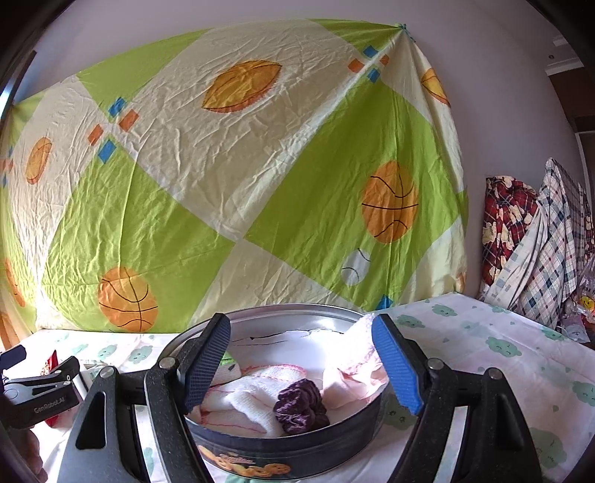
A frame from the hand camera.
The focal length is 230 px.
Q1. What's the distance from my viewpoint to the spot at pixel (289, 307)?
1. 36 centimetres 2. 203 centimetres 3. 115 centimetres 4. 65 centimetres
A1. 1

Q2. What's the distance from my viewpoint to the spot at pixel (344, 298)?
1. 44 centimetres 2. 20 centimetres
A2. 1

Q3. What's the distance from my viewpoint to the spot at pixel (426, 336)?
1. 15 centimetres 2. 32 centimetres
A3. 2

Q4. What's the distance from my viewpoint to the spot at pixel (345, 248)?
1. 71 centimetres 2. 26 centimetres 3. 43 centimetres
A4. 3

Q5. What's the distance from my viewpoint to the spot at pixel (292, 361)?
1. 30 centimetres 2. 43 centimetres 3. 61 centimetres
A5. 1

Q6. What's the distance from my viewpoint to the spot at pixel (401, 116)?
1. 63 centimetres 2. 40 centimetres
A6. 2

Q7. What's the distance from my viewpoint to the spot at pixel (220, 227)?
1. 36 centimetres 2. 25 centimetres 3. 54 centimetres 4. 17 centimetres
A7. 1

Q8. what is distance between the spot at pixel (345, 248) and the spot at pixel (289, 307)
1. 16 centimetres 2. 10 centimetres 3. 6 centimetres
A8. 1

